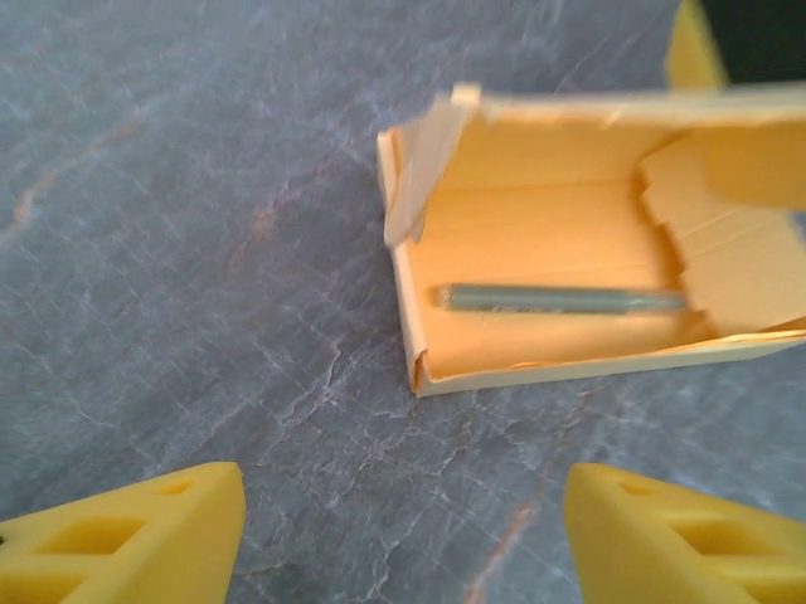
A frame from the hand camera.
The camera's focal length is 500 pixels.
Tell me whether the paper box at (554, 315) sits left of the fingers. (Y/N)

N

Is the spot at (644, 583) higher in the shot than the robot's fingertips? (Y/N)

N.

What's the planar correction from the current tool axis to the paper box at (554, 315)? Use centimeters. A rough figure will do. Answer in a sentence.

You'd move 7 centimeters to the right and 3 centimeters down.

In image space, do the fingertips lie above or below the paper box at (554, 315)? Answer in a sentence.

The fingertips appear below the paper box at (554, 315) in the photo.

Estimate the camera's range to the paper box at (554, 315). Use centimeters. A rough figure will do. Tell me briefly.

Approximately 22 centimeters.

